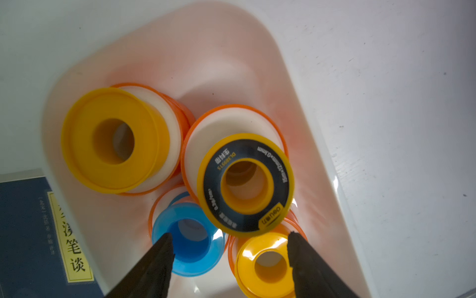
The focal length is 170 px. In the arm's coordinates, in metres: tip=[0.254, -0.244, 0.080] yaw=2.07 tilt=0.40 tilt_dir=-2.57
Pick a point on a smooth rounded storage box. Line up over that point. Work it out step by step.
Smooth rounded storage box: pixel (205, 54)
Spot straight below the gripper: (235, 241)
Offset right in the picture ≈ -0.025 m
Offset up in the picture ≈ 0.117 m
Picture right, in the arm's axes = (cos(yaw), sin(yaw)) = (cos(2.07), sin(2.07)) = (-0.479, 0.878)
Picture up, in the arm's axes = (-sin(yaw), cos(yaw)) = (-0.878, -0.479)
Move = offset right × picture right + offset up × picture up = -0.025 × (-0.479, 0.878) + 0.117 × (-0.878, -0.479) = (-0.091, -0.078) m
Target = tip + move = (0.254, -0.244) + (-0.091, -0.078) = (0.163, -0.322) m
Length of the move = √((-0.091)² + (-0.078)²) = 0.120 m
Already lined up (within 0.02 m)? 0.120 ≥ 0.02, so no
